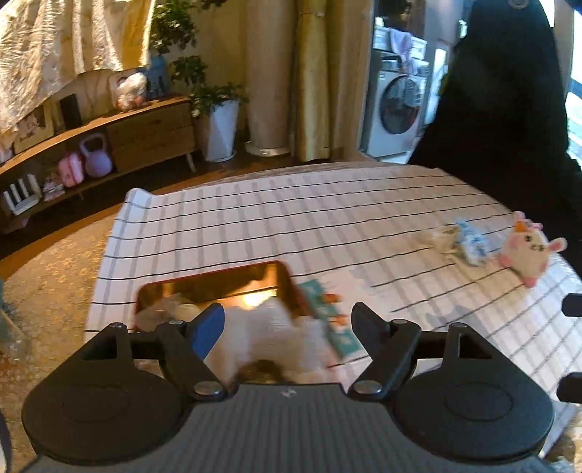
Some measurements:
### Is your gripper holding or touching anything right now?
My gripper's jaws are open and don't appear to be holding anything.

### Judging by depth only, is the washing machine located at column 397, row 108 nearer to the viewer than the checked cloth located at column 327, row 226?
no

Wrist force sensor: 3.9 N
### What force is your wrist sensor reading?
My wrist force sensor is reading 3.9 N.

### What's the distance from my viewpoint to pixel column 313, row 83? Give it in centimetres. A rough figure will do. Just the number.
138

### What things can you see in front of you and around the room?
I can see a checked cloth on a table, a brown open box with plastic-wrapped items in it, a pink plush toy, a washing machine, a potted plant and a wooden shelf unit.

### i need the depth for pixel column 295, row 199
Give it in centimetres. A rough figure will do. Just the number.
53

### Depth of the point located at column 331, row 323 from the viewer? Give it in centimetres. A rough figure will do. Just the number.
30

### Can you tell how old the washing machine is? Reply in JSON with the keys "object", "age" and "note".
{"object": "washing machine", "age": null, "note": "I can't tell its age from a photo"}

